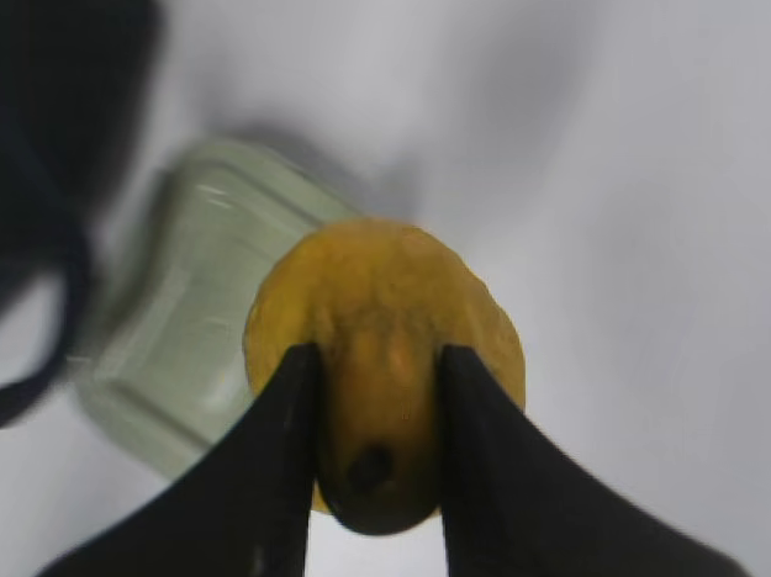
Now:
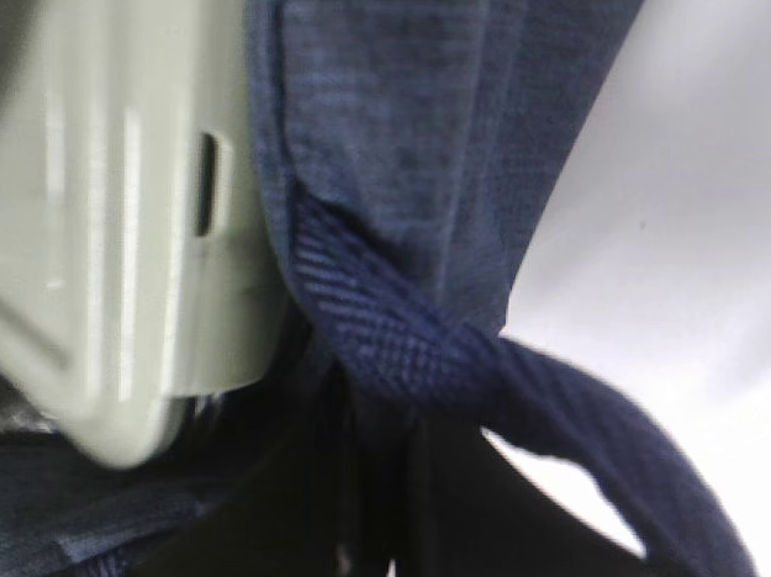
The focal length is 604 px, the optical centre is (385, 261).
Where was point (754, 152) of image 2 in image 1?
[297, 145]
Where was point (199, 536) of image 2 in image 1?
on the gripper
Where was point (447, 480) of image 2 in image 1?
on the gripper
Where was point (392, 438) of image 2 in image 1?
on the gripper
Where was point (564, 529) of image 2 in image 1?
on the gripper
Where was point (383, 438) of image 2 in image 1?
on the gripper
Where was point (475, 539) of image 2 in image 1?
on the gripper
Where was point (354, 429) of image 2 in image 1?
on the gripper
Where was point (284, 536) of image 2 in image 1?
on the gripper
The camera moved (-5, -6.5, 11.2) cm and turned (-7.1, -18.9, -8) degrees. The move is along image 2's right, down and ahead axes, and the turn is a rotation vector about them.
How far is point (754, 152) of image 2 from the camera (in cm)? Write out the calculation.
In image 1: (297, 145)
Lens distortion: small
Without the rotation = (297, 145) rotated by (7.1, 18.9, 8) degrees = (522, 65)
Parallax in x = 522 - 754 = -232 px
Pixels from centre = 522 - 385 = 137 px
Depth = (focal length × move right - pixels from centre × move ahead) / parallax = (604 × (-5) - 137 × 11.2) / (-232) = (-3020 - 1534.4) / (-232) = -4554.4 / (-232) = 19.6 cm
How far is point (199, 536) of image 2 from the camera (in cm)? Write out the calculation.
In image 1: it moves with the camera, so can't triangulate
Depth by eye ≈ 6.2 cm
